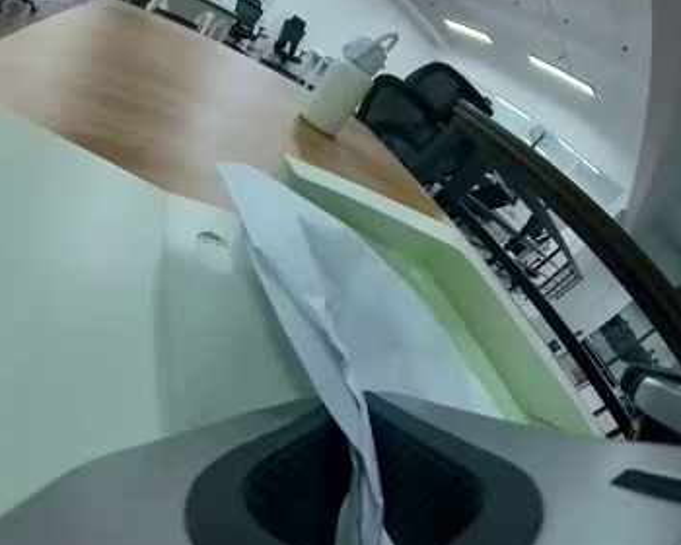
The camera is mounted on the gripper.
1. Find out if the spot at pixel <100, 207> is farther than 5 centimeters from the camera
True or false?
true
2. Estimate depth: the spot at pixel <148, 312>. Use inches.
4 inches
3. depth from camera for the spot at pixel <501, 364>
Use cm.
23 centimeters
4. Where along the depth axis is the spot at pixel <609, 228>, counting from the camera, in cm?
48 centimeters
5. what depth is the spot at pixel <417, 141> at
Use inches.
39 inches
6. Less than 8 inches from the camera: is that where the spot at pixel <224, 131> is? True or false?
false
